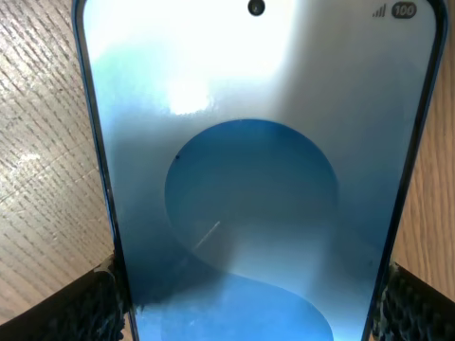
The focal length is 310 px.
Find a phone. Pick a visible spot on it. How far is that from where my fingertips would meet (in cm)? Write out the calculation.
Where the fingertips would meet: at (250, 279), depth ≈ 9.5 cm
Phone: at (258, 96), depth ≈ 6.8 cm
Ahead = object depth - fingertip depth = 6.8 - 9.5 = -2.7 cm
Right of the fingertips ≈ 0.2 cm
Down from the fingertips ≈ -5.0 cm
Distance = √(ahead² + right² + down²) = √((-2.7)² + 0.2² + (-5.0)²) = 5.7 cm
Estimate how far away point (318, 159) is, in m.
0.073
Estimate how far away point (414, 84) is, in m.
0.066
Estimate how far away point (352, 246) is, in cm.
8.3
